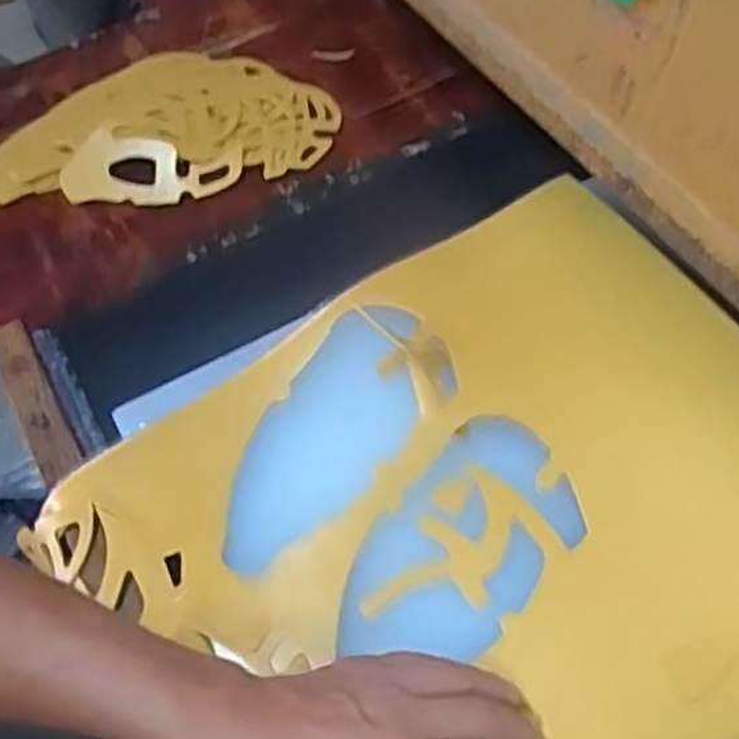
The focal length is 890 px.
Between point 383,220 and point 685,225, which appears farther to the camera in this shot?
point 383,220

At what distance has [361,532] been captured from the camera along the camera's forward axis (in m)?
0.59

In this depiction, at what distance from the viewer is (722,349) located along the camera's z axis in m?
0.71

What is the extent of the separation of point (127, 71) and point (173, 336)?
1.106 feet

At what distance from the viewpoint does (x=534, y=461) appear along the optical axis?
603 millimetres

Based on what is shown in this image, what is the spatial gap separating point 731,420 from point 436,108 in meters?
0.40

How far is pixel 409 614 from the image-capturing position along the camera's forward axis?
0.56 metres

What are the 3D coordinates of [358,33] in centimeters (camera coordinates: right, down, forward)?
(-1.1, -35.3, 94.3)

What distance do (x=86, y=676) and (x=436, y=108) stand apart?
0.65m

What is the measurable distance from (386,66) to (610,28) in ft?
1.07

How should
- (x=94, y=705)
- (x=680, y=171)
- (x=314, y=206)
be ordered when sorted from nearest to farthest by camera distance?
(x=94, y=705), (x=680, y=171), (x=314, y=206)

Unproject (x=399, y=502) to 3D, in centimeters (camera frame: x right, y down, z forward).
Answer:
(2.0, 9.0, 59.6)

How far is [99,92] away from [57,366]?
1.059ft

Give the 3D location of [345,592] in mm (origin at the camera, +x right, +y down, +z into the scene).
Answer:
(-15, 144, 571)

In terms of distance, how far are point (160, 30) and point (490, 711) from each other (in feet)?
2.63

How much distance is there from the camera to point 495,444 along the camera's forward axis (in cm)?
60.6

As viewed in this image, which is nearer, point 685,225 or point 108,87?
point 685,225

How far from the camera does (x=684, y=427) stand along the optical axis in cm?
72.4

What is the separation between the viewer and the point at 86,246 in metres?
0.80

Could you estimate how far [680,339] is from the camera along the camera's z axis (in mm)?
713

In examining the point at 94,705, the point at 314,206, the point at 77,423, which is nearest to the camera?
the point at 94,705

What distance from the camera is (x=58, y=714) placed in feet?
1.32

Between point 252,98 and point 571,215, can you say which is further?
point 252,98
